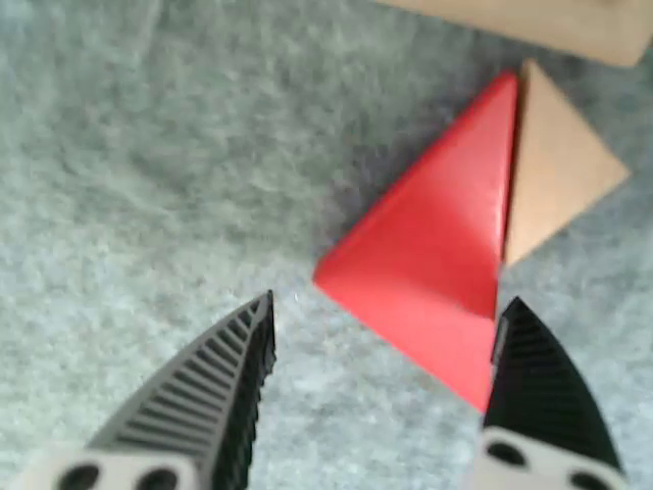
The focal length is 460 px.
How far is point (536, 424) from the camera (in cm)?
8.1
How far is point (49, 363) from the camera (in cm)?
16.4
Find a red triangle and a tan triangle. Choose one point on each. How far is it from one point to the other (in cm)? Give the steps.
Red triangle: pixel (438, 275), depth ≈ 12.4 cm
Tan triangle: pixel (555, 184), depth ≈ 11.4 cm
Difference in the image plane ≈ 3.5 cm
Depth difference = 12.4 − 11.4 = 1.0 cm
Total distance = √(difference in the image plane² + depth difference²) = √(3.5² + 1.0²) = 3.6 cm
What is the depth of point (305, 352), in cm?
15.0
